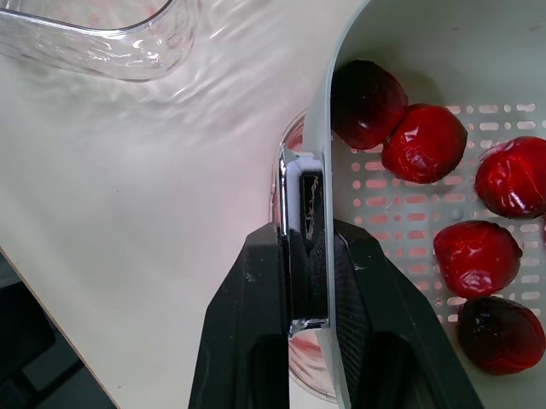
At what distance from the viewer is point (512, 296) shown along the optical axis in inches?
5.53

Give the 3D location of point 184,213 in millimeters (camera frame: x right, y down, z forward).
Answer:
(-61, 5, 226)

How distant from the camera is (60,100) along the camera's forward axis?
220 mm

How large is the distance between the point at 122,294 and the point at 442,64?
0.222m

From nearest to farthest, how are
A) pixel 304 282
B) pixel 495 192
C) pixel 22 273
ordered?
pixel 304 282 → pixel 495 192 → pixel 22 273

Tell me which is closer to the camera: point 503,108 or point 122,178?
point 503,108

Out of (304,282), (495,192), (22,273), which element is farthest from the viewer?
(22,273)

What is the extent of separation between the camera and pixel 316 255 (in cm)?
7.8

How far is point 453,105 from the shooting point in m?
0.138

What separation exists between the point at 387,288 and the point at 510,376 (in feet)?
0.339

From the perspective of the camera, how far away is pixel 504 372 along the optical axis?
11.9 centimetres

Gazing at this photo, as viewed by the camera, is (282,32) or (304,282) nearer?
(304,282)

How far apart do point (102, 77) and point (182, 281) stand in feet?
0.488

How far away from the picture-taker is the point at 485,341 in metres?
0.122

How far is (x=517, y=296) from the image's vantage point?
14.0 cm

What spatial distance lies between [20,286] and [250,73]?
0.208 m

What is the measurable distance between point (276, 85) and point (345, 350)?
0.200 meters

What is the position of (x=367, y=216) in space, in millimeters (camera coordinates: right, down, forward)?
(37, 4, 134)

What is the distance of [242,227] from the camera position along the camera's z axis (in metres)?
0.229

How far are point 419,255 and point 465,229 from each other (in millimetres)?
20

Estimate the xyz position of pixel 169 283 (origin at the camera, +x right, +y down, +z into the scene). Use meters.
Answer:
(-0.071, 0.052, 0.224)

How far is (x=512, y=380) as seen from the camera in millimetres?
123
